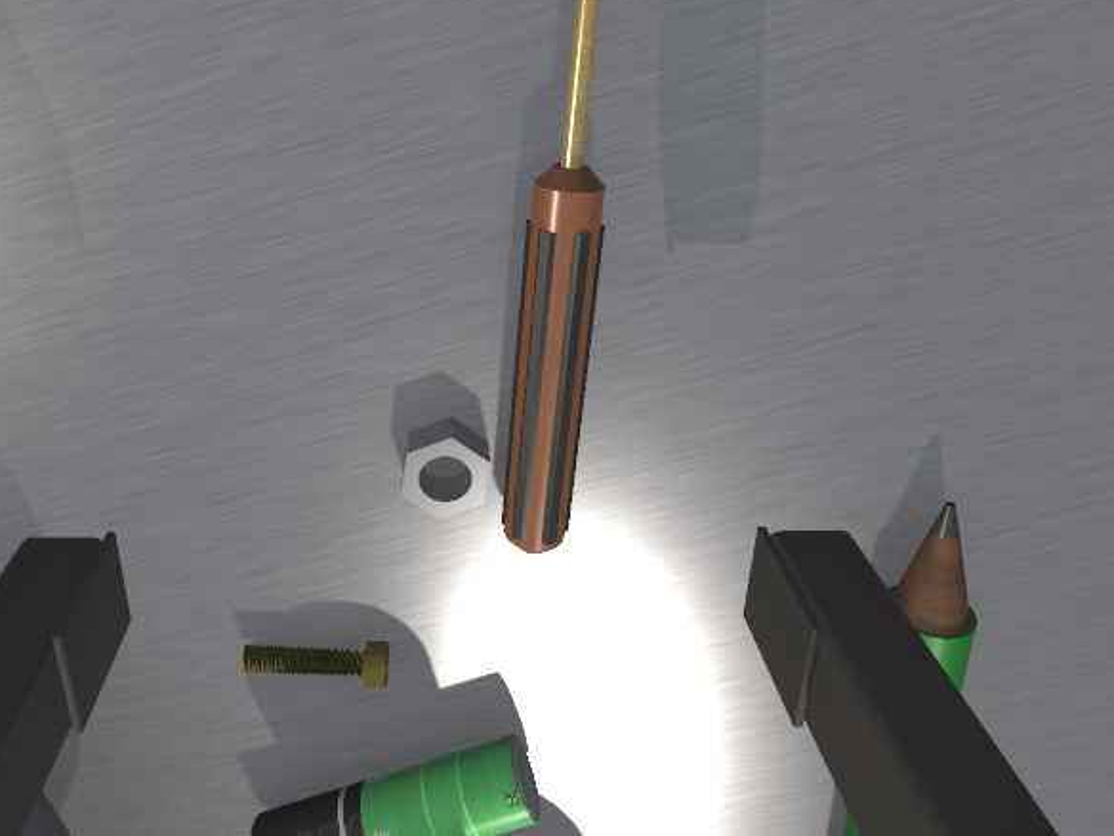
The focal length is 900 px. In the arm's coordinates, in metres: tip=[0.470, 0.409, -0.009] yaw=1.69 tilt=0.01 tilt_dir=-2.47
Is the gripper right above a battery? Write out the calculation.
Battery: pixel (422, 798)
Going straight down, the gripper lands at: (437, 441)
Gap right in the picture ~ -0.004 m
Gap up in the picture ~ -0.081 m
Picture right, in the arm's axes = (cos(yaw), sin(yaw)) = (cos(1.69), sin(1.69)) = (-0.119, 0.993)
Picture up, in the arm's axes = (-sin(yaw), cos(yaw)) = (-0.993, -0.119)
Move = gap right * picture right + gap up * picture up = -0.004 * (-0.119, 0.993) + (-0.081) * (-0.993, -0.119) = (0.081, 0.006) m
Goal = tip + move = (0.470, 0.409) + (0.081, 0.006) = (0.551, 0.415) m
Distance to move = sqrt(0.081**2 + 0.006**2) = 0.081 m
Lined up (within 0.02 m)? 0.081 >= 0.02, so no
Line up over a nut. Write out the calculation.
Nut: pixel (445, 489)
Going straight down, the gripper lands at: (437, 441)
Gap right in the picture ~ 0.002 m
Gap up in the picture ~ -0.008 m
Picture right, in the arm's axes = (cos(yaw), sin(yaw)) = (cos(1.69), sin(1.69)) = (-0.119, 0.993)
Picture up, in the arm's axes = (-sin(yaw), cos(yaw)) = (-0.993, -0.119)
Move = gap right * picture right + gap up * picture up = 0.002 * (-0.119, 0.993) + (-0.008) * (-0.993, -0.119) = (0.008, 0.003) m
Goal = tip + move = (0.470, 0.409) + (0.008, 0.003) = (0.478, 0.412) m
Distance to move = sqrt(0.008**2 + 0.003**2) = 0.009 m
Lined up before the move (within 0.02 m)? 0.009 < 0.02, so yes
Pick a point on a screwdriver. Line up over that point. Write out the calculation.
Screwdriver: pixel (561, 266)
Going straight down, the gripper lands at: (437, 441)
Gap right in the picture ~ 0.021 m
Gap up in the picture ~ 0.042 m
Picture right, in the arm's axes = (cos(yaw), sin(yaw)) = (cos(1.69), sin(1.69)) = (-0.119, 0.993)
Picture up, in the arm's axes = (-sin(yaw), cos(yaw)) = (-0.993, -0.119)
Move = gap right * picture right + gap up * picture up = 0.021 * (-0.119, 0.993) + 0.042 * (-0.993, -0.119) = (-0.044, 0.016) m
Goal = tip + move = (0.470, 0.409) + (-0.044, 0.016) = (0.426, 0.425) m
Distance to move = sqrt((-0.044)**2 + 0.016**2) = 0.047 m
Lined up before the move (within 0.02 m)? 0.047 >= 0.02, so no
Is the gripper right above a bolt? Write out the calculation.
Bolt: pixel (321, 661)
Going straight down, the gripper lands at: (437, 441)
Gap right in the picture ~ -0.025 m
Gap up in the picture ~ -0.049 m
Picture right, in the arm's axes = (cos(yaw), sin(yaw)) = (cos(1.69), sin(1.69)) = (-0.119, 0.993)
Picture up, in the arm's axes = (-sin(yaw), cos(yaw)) = (-0.993, -0.119)
Move = gap right * picture right + gap up * picture up = -0.025 * (-0.119, 0.993) + (-0.049) * (-0.993, -0.119) = (0.052, -0.019) m
Goal = tip + move = (0.470, 0.409) + (0.052, -0.019) = (0.522, 0.390) m
Distance to move = sqrt(0.052**2 + (-0.019)**2) = 0.055 m
Lined up (within 0.02 m)? 0.055 >= 0.02, so no
